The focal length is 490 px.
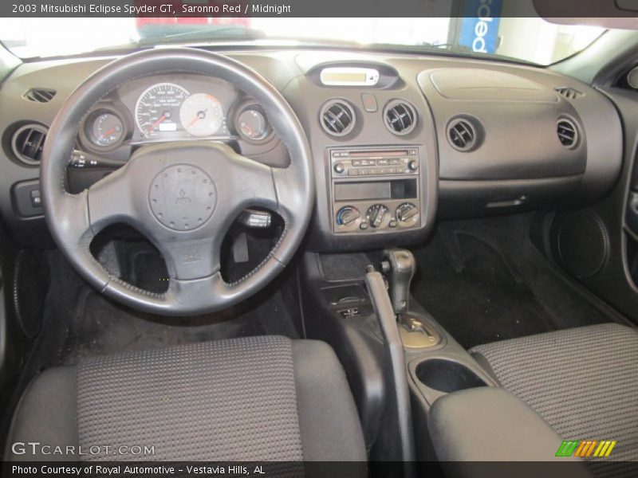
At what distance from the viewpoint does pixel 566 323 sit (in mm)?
1952

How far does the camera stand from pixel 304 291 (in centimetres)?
172

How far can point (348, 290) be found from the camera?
1610 millimetres

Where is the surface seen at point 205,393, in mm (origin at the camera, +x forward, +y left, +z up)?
(1057, 245, -332)

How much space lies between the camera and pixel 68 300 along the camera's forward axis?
1782 mm

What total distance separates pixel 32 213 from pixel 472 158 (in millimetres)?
1297

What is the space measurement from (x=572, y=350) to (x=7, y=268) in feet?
5.12

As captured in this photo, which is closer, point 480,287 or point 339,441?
point 339,441

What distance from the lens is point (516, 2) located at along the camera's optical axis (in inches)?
204

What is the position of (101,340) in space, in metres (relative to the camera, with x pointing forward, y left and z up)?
(1.80, 0.80, -0.37)

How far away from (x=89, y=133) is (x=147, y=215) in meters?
0.34

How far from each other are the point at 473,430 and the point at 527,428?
85 mm

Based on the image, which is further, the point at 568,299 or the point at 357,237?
the point at 568,299

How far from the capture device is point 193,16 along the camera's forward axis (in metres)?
1.62

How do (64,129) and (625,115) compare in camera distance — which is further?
(625,115)

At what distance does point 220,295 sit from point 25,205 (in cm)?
64

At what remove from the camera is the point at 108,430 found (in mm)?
967

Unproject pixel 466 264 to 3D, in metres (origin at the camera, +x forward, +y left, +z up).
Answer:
(2.21, -0.66, -0.12)

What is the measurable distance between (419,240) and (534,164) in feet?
1.57

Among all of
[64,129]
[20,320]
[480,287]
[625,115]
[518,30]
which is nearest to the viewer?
[64,129]

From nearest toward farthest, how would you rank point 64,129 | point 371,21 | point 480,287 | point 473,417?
1. point 473,417
2. point 64,129
3. point 480,287
4. point 371,21

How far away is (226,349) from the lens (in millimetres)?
1173

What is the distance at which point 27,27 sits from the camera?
1512 mm
